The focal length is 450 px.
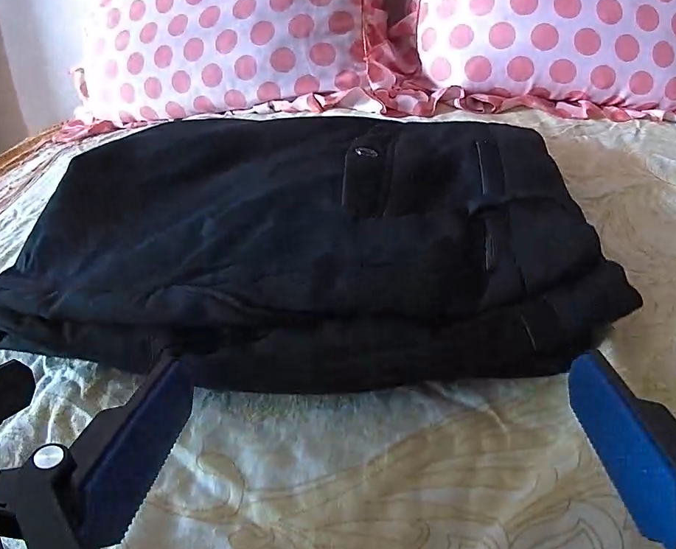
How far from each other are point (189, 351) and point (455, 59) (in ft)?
1.339

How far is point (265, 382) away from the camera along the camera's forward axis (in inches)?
6.61

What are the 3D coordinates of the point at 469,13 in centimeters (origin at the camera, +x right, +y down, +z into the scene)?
(13.3, -27.0, 40.2)

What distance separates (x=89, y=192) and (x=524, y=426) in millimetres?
298

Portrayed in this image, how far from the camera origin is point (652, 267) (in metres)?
0.201

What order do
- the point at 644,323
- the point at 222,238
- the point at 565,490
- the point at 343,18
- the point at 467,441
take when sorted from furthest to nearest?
the point at 343,18 > the point at 222,238 > the point at 644,323 > the point at 467,441 > the point at 565,490

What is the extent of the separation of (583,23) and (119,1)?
22.32 inches

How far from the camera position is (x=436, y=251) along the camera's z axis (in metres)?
0.183

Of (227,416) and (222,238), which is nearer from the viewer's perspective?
(227,416)

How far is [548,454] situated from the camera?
14.0 cm

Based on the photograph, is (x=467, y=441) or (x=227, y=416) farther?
(x=227, y=416)

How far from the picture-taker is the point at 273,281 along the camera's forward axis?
18.0 cm

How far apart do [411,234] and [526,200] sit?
0.192 ft

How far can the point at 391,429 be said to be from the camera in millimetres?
163

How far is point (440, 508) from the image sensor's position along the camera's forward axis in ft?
0.438

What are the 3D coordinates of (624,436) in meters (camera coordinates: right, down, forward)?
(0.058, 0.035, 0.076)

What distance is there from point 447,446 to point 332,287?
0.240ft

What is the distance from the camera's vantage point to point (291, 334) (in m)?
0.168

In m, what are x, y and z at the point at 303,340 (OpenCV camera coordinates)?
(-0.013, 0.024, 0.166)

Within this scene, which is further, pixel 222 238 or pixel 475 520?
pixel 222 238

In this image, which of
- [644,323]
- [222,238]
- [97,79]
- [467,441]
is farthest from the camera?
[97,79]

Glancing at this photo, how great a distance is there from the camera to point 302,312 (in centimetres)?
16.9

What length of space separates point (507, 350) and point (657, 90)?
1.344 feet
